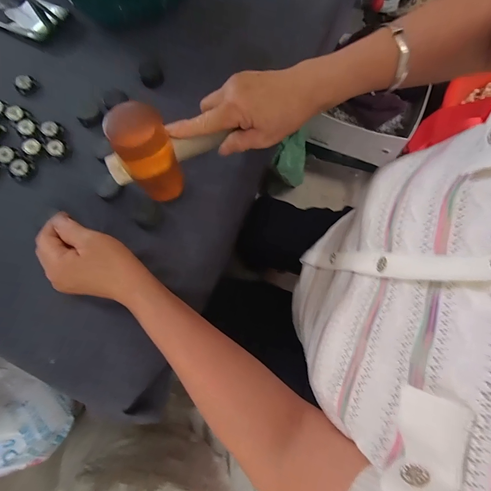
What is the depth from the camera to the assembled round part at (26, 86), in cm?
43.2
